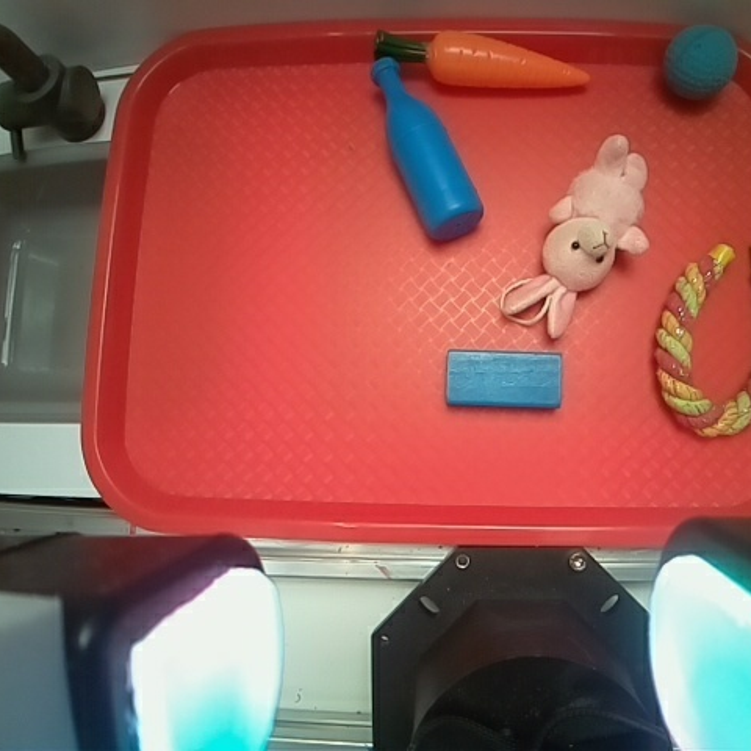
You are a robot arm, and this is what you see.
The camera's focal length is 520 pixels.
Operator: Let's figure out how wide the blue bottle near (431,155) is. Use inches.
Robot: Around 1.3 inches across.
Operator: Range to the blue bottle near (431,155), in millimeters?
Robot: Close to 278 millimeters.
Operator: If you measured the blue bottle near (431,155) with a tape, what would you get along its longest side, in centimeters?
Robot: I'd put the blue bottle near (431,155) at 11.3 centimeters.
